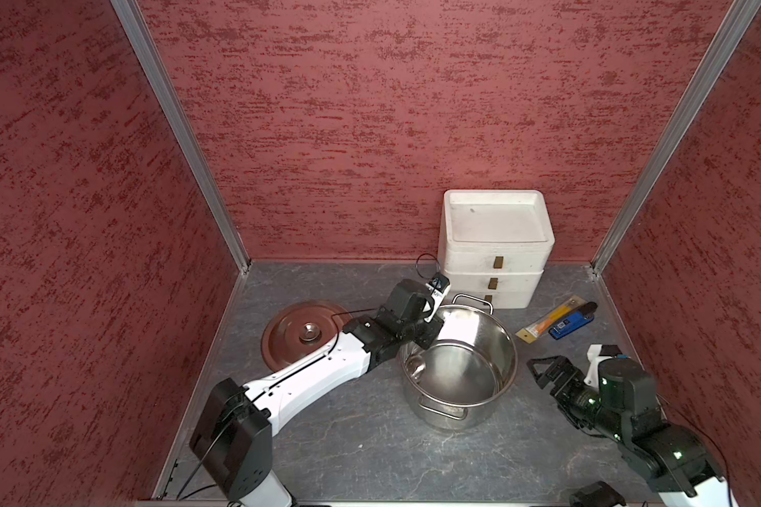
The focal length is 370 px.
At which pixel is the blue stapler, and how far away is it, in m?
(585, 313), 1.085 m
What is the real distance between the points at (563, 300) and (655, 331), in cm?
24.6
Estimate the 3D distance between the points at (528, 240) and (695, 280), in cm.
38.7
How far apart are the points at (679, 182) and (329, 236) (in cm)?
96.1
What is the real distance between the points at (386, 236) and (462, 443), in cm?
65.3
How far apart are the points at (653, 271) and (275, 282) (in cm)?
110.0
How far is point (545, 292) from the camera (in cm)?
115.5
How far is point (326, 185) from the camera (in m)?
1.04
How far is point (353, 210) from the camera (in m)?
1.11
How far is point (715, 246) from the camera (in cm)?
81.4
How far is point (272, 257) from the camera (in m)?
1.27
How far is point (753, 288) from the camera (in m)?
0.72
